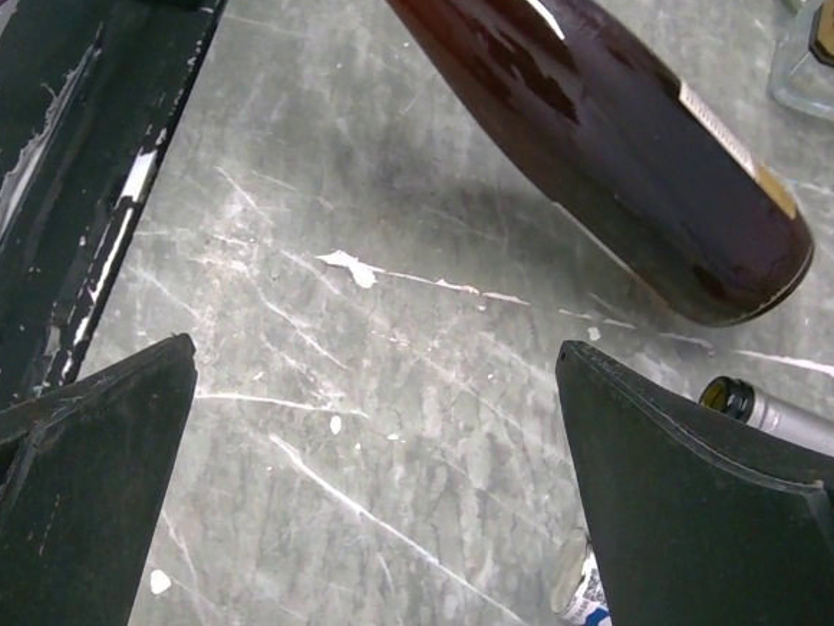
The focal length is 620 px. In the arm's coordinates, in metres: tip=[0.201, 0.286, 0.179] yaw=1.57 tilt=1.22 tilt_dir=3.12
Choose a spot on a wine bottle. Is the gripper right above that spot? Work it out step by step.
Wine bottle: pixel (610, 134)
Going straight down, the gripper lands at: (371, 435)
Gap right in the image ~ 0.094 m
Gap up in the image ~ 0.106 m
Image right, in the arm's axes = (cos(yaw), sin(yaw)) = (cos(1.57), sin(1.57)) = (0.001, 1.000)
Image up, in the arm's axes = (-sin(yaw), cos(yaw)) = (-1.000, 0.001)
Move = gap right * image right + gap up * image up = 0.094 * (0.001, 1.000) + 0.106 * (-1.000, 0.001) = (-0.106, 0.094) m
New position = tip + move = (0.201, 0.286) + (-0.106, 0.094) = (0.095, 0.380) m
Distance to move = sqrt((-0.106)**2 + 0.094**2) = 0.142 m
Lined up (within 0.02 m)? 0.142 >= 0.02, so no
